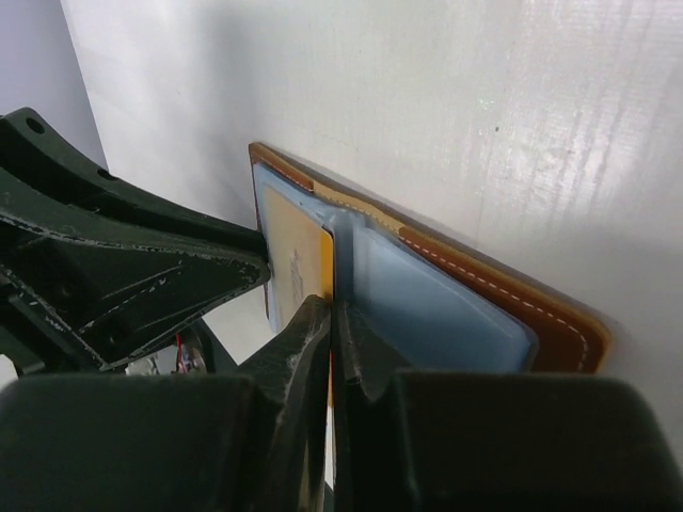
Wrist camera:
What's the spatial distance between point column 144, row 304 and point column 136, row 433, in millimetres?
approx 164 mm
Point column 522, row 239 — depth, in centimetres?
About 10.0 cm from the camera.
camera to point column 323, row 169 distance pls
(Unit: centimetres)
About 15.3 cm.
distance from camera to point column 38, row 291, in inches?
Roughly 6.1 in from the viewpoint.
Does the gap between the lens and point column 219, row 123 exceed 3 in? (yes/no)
Yes
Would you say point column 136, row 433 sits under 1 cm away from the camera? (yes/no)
No
